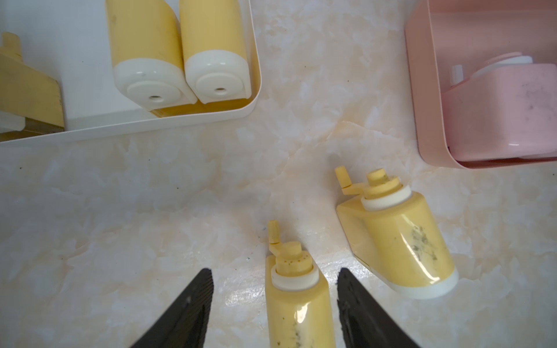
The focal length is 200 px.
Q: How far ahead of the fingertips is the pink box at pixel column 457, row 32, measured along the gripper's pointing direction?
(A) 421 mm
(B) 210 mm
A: B
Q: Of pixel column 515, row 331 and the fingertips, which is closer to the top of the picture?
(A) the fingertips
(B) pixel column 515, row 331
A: A
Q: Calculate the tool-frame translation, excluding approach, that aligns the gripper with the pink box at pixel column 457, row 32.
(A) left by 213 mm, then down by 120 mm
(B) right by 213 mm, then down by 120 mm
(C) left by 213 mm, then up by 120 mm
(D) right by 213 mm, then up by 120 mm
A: D
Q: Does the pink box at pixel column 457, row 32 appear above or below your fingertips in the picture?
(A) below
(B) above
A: B
